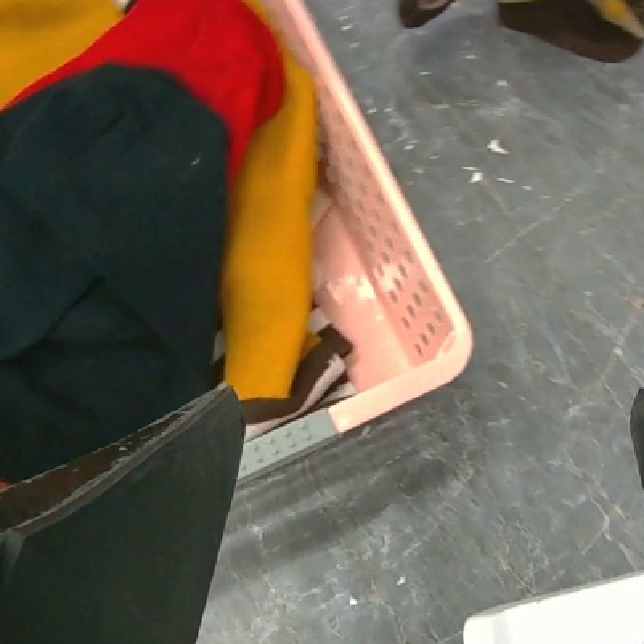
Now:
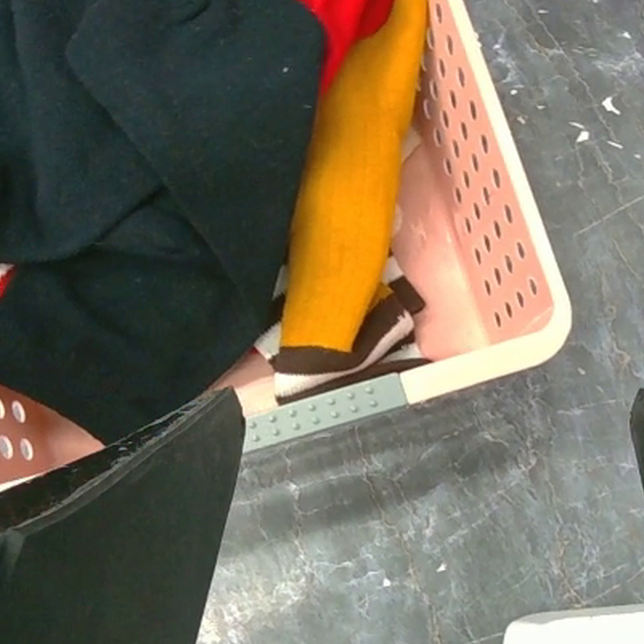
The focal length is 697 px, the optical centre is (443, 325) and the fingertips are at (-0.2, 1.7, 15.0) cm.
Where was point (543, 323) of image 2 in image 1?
[450, 345]
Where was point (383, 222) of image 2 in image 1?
[302, 280]
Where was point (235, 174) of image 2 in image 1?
[163, 258]
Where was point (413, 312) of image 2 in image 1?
[343, 355]
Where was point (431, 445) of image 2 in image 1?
[377, 471]
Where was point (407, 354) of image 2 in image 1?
[342, 392]
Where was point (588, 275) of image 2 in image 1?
[497, 299]
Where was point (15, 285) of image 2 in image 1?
out of view
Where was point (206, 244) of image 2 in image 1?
[146, 323]
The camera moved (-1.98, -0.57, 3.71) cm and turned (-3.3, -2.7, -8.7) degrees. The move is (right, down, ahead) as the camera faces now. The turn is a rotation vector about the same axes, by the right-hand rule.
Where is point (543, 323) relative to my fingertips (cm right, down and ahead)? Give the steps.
Match in image 1: (450, 345)
Lens distortion: small
Without the rotation = (450, 345) rotated by (3.3, 2.7, 8.7) degrees = (483, 308)
Parallax in x = 483 - 543 = -60 px
Pixels from centre = 483 - 443 = 40 px
Depth = (focal length * move right - pixels from centre * move ahead) / parallax = (697 * (-1.98) - 40 * 3.71) / (-60) = (-1380.06 - 148.4) / (-60) = -1528.46 / (-60) = 25.5 cm
Right of the camera = (x - centre x) * depth / focal length = (543 - 443) * 25.5 / 697 = 3.7 cm
Down from the camera = (y - centre y) * depth / focal length = (323 - 325) * 25.5 / 697 = -0.1 cm
From the fingertips = (right, down, depth) - fingertips = (3.7, -0.1, 25.5) - (-0.2, 1.7, 15.0) = (3.9, -1.8, 10.5) cm
Between the fingers? no
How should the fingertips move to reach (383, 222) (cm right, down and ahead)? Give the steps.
Match in image 1: (302, 280)
Lens distortion: small
Without the rotation = (302, 280) rotated by (3.3, 2.7, 8.7) degrees = (346, 222)
Parallax in x = 346 - 383 = -37 px
Pixels from centre = 346 - 443 = -97 px
Depth = (focal length * move right - pixels from centre * move ahead) / parallax = (697 * (-1.98) - (-97) * 3.71) / (-37) = (-1380.06 - (-359.87)) / (-37) = -1020.19 / (-37) = 27.6 cm
Right of the camera = (x - centre x) * depth / focal length = (383 - 443) * 27.6 / 697 = -2.4 cm
Down from the camera = (y - centre y) * depth / focal length = (222 - 325) * 27.6 / 697 = -4.1 cm
From the fingertips = (right, down, depth) - fingertips = (-2.4, -4.1, 27.6) - (-0.2, 1.7, 15.0) = (-2.2, -5.8, 12.6) cm
Between the fingers? no
